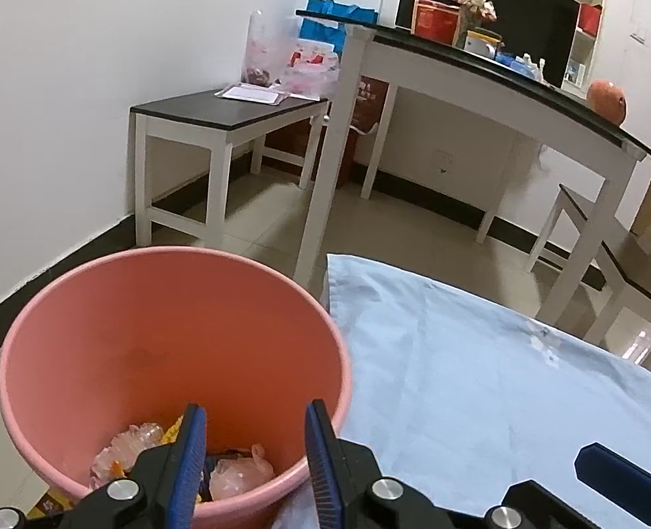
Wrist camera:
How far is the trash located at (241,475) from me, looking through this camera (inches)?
Maybe 12 in.
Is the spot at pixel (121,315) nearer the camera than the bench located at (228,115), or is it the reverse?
The spot at pixel (121,315) is in front.
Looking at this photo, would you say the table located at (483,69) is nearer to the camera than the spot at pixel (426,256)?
yes
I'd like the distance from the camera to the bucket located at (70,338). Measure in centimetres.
About 26 cm from the camera.
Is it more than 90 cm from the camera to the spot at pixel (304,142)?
yes
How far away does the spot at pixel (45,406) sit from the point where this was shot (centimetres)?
Estimated at 22 cm.
